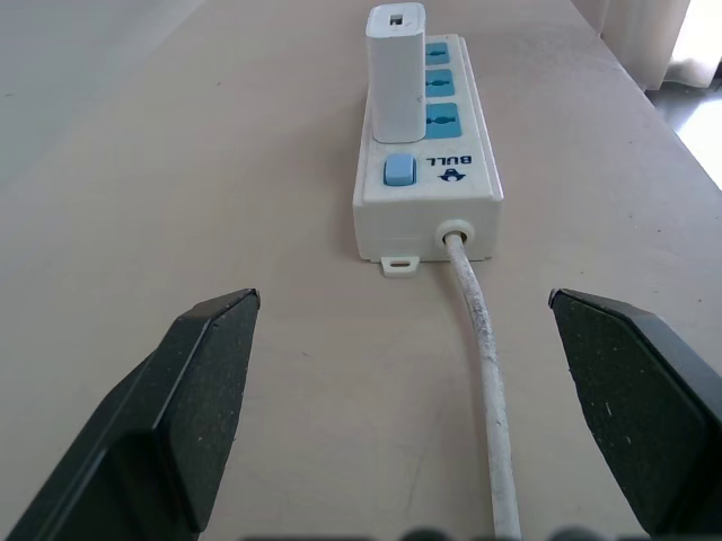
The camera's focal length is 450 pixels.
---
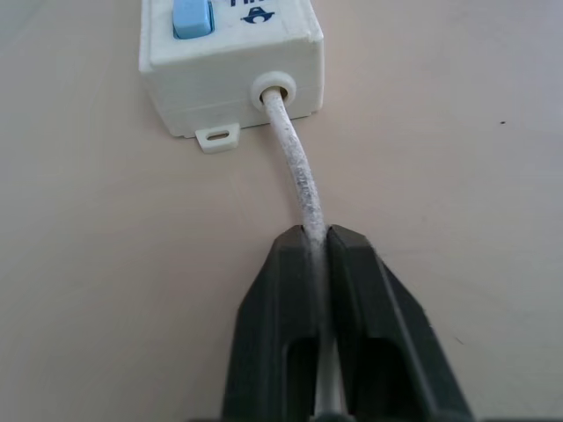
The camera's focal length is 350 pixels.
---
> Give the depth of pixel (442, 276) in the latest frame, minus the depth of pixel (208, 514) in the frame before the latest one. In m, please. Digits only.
0.025
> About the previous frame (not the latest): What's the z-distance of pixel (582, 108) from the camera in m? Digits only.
0.258
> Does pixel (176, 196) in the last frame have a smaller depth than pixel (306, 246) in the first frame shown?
yes
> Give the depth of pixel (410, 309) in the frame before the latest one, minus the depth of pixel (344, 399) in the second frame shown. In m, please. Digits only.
0.097
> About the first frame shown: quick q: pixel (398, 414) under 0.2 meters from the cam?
yes
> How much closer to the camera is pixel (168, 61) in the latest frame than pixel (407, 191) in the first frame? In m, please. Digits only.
0.066
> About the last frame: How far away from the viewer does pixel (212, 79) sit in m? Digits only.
0.108
